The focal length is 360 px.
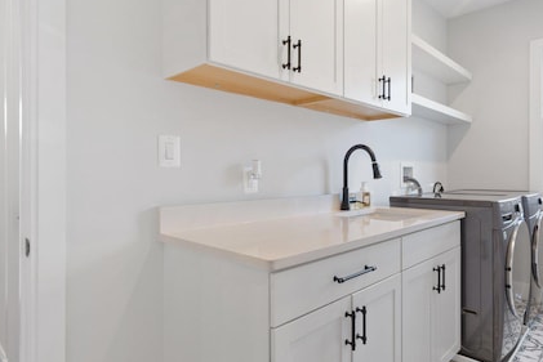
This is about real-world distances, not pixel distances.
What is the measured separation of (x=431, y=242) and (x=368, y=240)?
0.61m

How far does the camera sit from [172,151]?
4.55 ft

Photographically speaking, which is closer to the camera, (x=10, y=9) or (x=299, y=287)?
(x=299, y=287)

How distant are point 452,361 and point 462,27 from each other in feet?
9.43

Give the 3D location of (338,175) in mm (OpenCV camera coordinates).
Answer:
(411, -32, 2121)

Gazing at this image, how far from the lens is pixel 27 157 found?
1126 millimetres

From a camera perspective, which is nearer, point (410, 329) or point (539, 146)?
point (410, 329)

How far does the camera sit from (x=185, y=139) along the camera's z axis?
143 cm

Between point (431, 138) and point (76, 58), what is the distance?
2.82m

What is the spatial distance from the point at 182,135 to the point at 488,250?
167 cm

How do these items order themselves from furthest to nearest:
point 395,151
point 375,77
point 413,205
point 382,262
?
1. point 395,151
2. point 413,205
3. point 375,77
4. point 382,262

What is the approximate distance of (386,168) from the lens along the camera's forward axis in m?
2.53

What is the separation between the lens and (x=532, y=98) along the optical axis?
2815 millimetres

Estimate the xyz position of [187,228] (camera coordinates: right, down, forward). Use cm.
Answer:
(-31, 18, 139)

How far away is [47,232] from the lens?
3.73 feet

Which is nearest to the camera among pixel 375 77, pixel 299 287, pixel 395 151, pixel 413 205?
pixel 299 287

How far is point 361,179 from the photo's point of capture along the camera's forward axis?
2.31 m

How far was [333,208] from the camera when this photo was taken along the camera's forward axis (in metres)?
2.03

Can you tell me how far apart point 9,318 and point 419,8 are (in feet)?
11.5

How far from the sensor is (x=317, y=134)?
77.7 inches

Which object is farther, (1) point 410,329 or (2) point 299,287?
(1) point 410,329

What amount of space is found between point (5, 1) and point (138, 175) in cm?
141

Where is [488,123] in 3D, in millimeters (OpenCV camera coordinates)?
(1965, -526, 3071)
